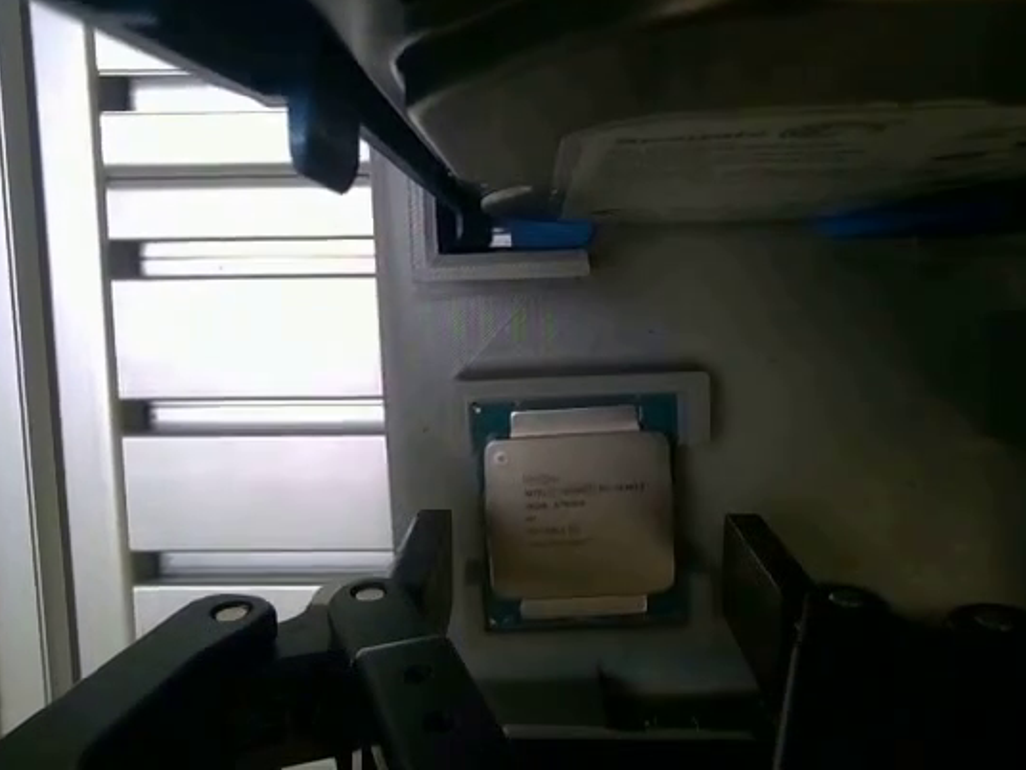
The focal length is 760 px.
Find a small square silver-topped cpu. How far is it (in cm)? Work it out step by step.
Pixel: (579, 512)
Opposite edges: (485, 519), (672, 513)
Apparent span = sqrt((672 - 485)**2 + (519 - 513)**2) = 187 px
Physical span ~ 4.2 cm
Depth = focal length * physical span / apparent span = 760 * 4.2 / 187 = 17.1 cm
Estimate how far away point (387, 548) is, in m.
0.19
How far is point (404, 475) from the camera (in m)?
0.18
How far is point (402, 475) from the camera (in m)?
0.18
